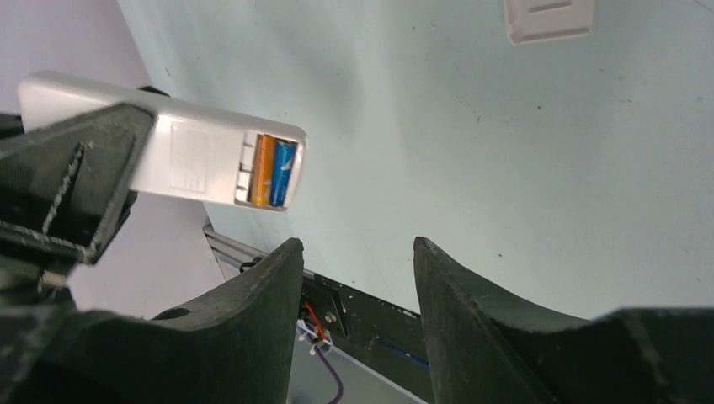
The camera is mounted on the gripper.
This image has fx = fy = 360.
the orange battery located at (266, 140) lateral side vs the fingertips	Left.
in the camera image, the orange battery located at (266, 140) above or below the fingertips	Above.
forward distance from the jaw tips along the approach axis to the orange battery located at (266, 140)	6 cm.
